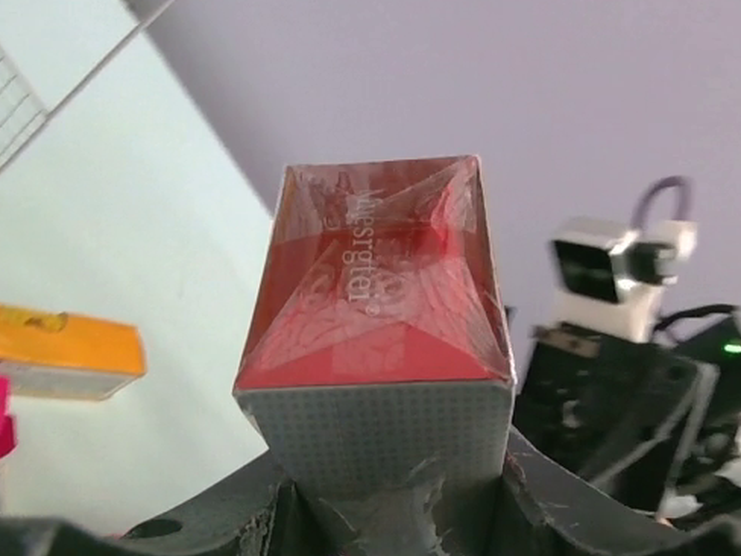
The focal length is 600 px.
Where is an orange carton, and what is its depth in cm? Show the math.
Location: (56, 356)
Edge pixels: (19, 392), (35, 310)
Size in the image = sqrt((35 - 19)^2 + (392 - 310)^2) = 84 px
Real size ≈ 5.4 cm
Distance from the camera = focal length * real size / size in the image = 600 * 5.4 / 84 = 38.6 cm
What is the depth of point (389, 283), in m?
0.093
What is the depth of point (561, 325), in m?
0.347
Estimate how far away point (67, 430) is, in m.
0.401
